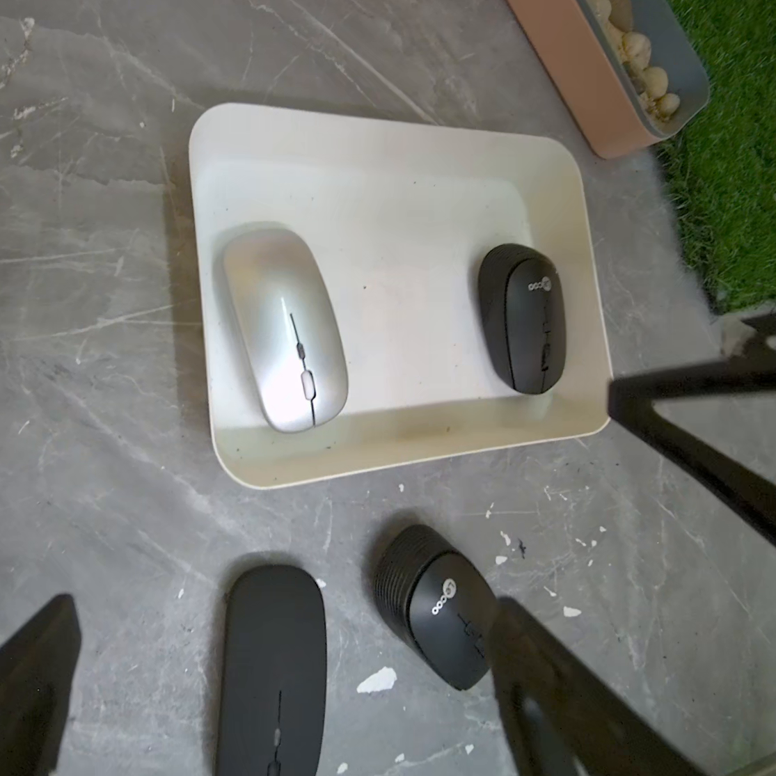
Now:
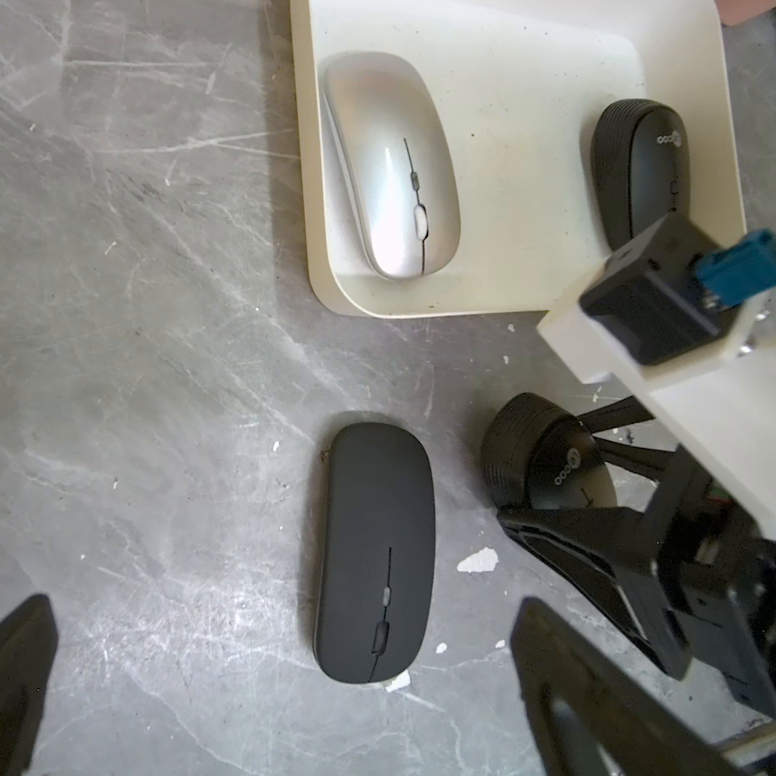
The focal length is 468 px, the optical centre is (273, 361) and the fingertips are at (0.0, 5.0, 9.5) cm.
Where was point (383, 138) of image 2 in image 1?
[271, 312]
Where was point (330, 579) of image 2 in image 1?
[225, 718]
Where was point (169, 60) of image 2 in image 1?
[80, 250]
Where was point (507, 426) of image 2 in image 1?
[396, 558]
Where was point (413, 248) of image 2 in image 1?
[303, 406]
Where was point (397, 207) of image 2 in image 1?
[285, 373]
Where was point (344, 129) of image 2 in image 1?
[237, 304]
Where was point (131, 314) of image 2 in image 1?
[43, 485]
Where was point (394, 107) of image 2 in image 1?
[281, 281]
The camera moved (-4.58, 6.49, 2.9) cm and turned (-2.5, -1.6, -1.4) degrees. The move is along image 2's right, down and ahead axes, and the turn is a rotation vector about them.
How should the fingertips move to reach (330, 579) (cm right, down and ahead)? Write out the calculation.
In image 1: (225, 718)
Lens distortion: small, but non-square pixels can throw off triangulation
Depth ≈ 20.6 cm
Right of the camera ≈ 2.5 cm
Down from the camera ≈ 9.0 cm
Offset = (right, down, depth) − fingertips = (2.5, 9.0, 20.6) − (0.0, 5.0, 9.5) = (2.5, 4.0, 11.1) cm
If I closed now, would that point be between the fingertips? no
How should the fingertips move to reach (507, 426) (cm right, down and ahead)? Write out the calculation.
In image 1: (396, 558)
Lens distortion: small, but non-square pixels can throw off triangulation
Depth ≈ 25.1 cm
Right of the camera ≈ 12.6 cm
Down from the camera ≈ 3.2 cm
Offset = (right, down, depth) − fingertips = (12.6, 3.2, 25.1) − (0.0, 5.0, 9.5) = (12.6, -1.8, 15.6) cm
If I closed now, would that point be between the fingertips? no
